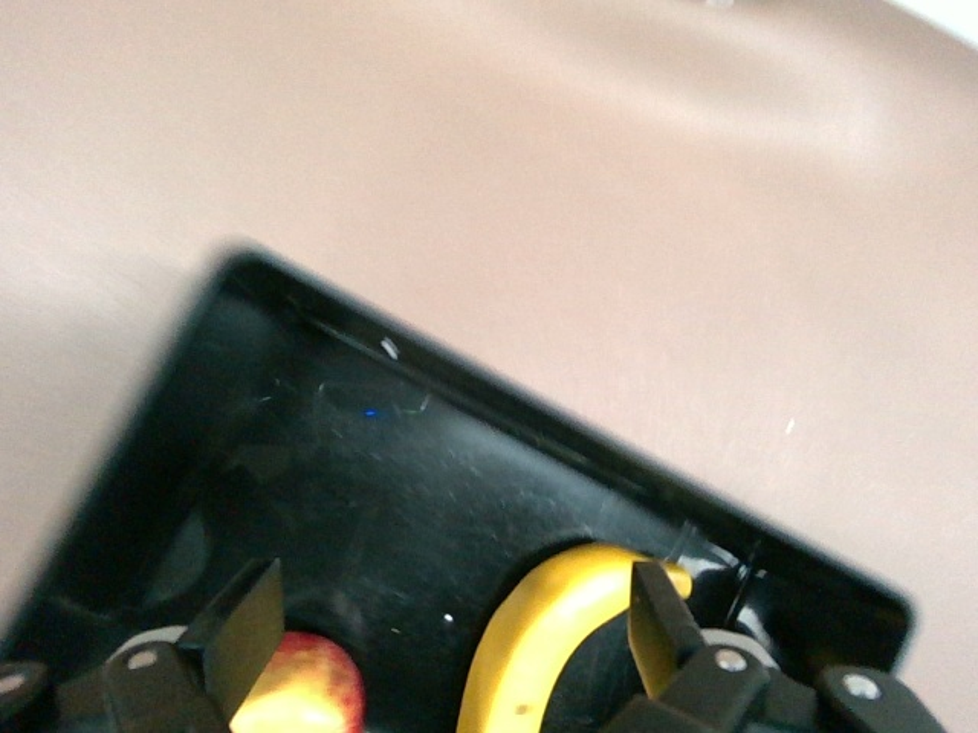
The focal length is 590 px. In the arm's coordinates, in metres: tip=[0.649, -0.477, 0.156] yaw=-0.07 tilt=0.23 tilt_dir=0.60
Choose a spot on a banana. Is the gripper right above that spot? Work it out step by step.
Banana: at (578, 588)
Spot straight below the gripper: (423, 508)
Offset right in the image ~ 0.072 m
Offset up in the image ~ -0.035 m
Image right, in the arm's axes = (cos(yaw), sin(yaw)) = (cos(-0.07), sin(-0.07)) = (0.998, -0.070)
Image up, in the arm's axes = (-sin(yaw), cos(yaw)) = (0.070, 0.998)
Move = offset right * image right + offset up * image up = 0.072 * (0.998, -0.070) + (-0.035) * (0.070, 0.998) = (0.069, -0.040) m
New position = tip + move = (0.649, -0.477) + (0.069, -0.040) = (0.718, -0.517) m
Length of the move = sqrt(0.069**2 + (-0.040)**2) = 0.080 m
Lined up (within 0.02 m)? 0.080 >= 0.02, so no
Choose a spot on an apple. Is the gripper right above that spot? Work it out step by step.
Apple: at (307, 691)
Spot straight below the gripper: (423, 508)
Offset right in the image ~ -0.052 m
Offset up in the image ~ -0.063 m
Image right, in the arm's axes = (cos(yaw), sin(yaw)) = (cos(-0.07), sin(-0.07)) = (0.998, -0.070)
Image up, in the arm's axes = (-sin(yaw), cos(yaw)) = (0.070, 0.998)
Move = offset right * image right + offset up * image up = -0.052 * (0.998, -0.070) + (-0.063) * (0.070, 0.998) = (-0.056, -0.059) m
New position = tip + move = (0.649, -0.477) + (-0.056, -0.059) = (0.593, -0.536) m
Length of the move = sqrt((-0.056)**2 + (-0.059)**2) = 0.081 m
Lined up (within 0.02 m)? 0.081 >= 0.02, so no
